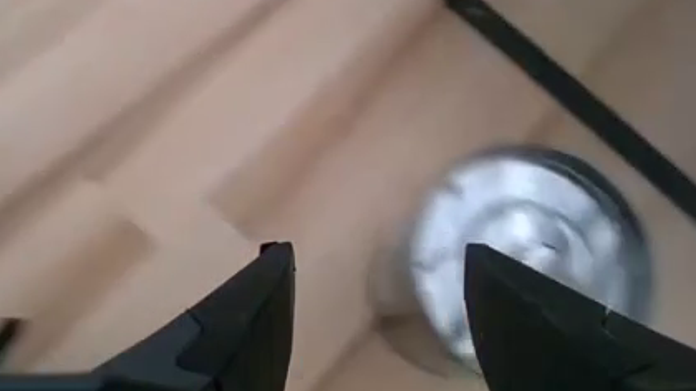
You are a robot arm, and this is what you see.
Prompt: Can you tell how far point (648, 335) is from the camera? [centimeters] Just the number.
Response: 6.9

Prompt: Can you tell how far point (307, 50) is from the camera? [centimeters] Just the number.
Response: 27.1

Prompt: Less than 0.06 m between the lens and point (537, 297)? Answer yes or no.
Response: No

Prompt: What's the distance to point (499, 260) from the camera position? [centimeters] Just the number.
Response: 9.7

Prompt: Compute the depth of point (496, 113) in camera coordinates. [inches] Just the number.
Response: 10.7

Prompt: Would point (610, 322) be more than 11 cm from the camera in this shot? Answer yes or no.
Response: No

